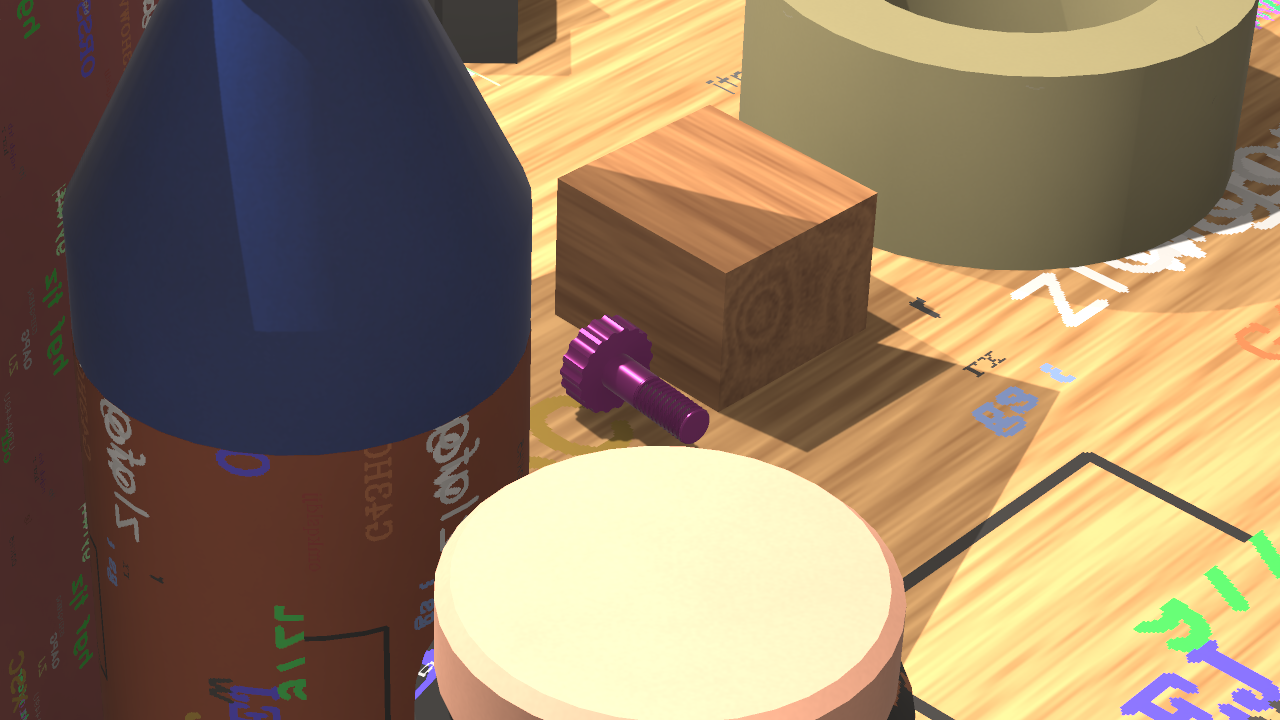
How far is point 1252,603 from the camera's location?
1.985ft

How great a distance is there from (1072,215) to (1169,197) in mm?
25

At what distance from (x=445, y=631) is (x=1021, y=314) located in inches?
12.12

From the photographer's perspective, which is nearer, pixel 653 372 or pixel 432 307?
pixel 432 307

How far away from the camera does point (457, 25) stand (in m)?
0.758

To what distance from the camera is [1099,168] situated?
68.5cm

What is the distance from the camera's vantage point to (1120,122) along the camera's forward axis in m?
0.680

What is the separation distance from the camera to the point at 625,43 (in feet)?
2.538

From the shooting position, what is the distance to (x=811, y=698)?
386mm

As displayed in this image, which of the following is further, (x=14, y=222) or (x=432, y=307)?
(x=14, y=222)

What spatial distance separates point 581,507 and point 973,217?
29.0 centimetres

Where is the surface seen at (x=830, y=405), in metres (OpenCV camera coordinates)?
(0.039, 0.009, 0.653)

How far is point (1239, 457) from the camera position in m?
0.643

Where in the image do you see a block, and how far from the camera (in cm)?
(716, 253), 63.7 cm

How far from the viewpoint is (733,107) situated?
75.0 cm

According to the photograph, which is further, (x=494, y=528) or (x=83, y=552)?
(x=83, y=552)

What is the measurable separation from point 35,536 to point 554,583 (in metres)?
0.128

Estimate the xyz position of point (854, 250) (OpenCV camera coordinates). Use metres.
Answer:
(0.044, -0.022, 0.660)
